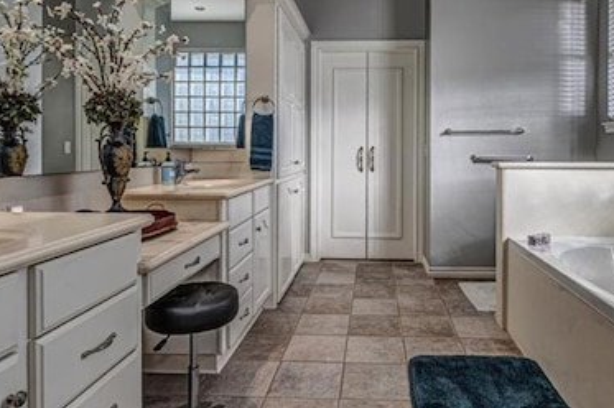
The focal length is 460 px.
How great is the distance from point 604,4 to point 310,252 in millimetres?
3316

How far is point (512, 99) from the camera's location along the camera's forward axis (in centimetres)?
360

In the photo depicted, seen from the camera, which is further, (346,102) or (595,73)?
(346,102)

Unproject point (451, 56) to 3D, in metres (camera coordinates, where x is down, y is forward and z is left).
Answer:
(-1.23, 3.62, -1.22)

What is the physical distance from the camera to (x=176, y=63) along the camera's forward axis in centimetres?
266

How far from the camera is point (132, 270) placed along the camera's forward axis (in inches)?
55.7

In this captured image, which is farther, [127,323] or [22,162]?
[22,162]

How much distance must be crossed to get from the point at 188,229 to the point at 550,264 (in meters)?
1.64

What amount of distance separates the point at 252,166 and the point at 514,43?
2.39 meters

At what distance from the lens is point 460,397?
6.63 feet

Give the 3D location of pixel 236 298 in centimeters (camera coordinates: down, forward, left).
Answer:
(34, 182, 25)

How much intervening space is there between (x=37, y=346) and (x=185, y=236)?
2.75 ft

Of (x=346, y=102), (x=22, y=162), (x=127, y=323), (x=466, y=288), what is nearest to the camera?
(x=127, y=323)

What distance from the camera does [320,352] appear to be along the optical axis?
101 inches

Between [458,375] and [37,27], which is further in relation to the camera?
[458,375]

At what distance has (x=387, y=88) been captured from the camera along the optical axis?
4165 millimetres

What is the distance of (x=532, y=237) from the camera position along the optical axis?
247 cm

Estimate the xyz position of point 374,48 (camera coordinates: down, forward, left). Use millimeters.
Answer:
(-1452, 4104, -638)

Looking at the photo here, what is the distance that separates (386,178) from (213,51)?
2065 mm

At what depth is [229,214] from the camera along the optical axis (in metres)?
2.28

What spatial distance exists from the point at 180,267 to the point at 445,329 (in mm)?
1729

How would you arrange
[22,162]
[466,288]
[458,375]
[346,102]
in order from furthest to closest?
[346,102] > [466,288] > [458,375] > [22,162]

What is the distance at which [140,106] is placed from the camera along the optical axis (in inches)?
83.3
